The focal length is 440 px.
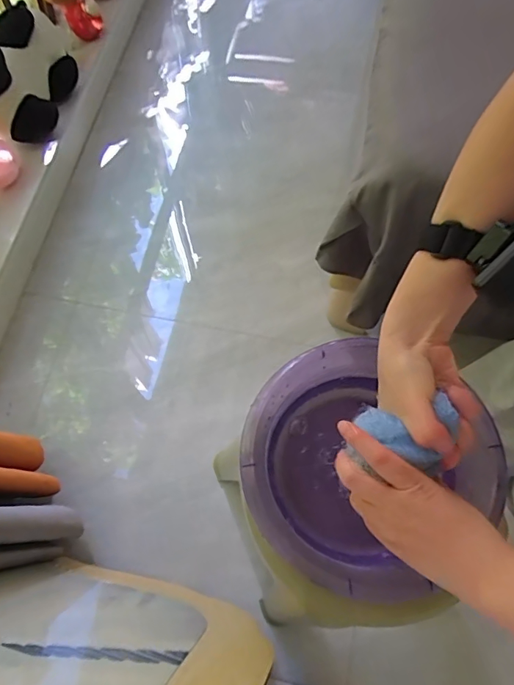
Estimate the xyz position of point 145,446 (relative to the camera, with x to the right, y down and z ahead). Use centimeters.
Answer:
(-26.1, 24.6, 100.0)

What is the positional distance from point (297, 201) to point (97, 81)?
0.71m

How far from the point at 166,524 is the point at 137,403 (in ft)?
0.95

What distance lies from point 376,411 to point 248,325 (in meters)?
0.78

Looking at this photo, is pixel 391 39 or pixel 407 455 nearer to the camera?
pixel 407 455

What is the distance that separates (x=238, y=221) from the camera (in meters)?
1.28

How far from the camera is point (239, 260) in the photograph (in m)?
1.22

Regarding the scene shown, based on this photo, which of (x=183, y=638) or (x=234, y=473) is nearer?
(x=183, y=638)

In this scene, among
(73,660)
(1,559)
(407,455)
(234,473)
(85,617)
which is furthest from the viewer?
(234,473)

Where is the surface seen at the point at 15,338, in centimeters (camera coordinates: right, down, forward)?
(-64.2, -0.7, 114.5)

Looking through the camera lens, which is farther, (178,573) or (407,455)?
(178,573)

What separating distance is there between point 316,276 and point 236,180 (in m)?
0.41

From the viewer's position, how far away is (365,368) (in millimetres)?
493

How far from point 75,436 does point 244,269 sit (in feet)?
2.00

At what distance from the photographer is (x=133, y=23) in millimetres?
1584

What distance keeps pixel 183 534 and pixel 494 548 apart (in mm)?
755

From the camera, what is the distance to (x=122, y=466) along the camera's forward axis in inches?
38.68

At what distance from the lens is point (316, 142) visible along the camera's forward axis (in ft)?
4.41

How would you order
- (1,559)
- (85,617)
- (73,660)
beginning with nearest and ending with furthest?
(73,660), (85,617), (1,559)

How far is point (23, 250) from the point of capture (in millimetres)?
1200

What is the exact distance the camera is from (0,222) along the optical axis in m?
1.10

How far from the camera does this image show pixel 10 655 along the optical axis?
441 millimetres

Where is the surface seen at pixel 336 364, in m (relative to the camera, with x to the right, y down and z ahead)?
(0.086, 0.027, 0.481)
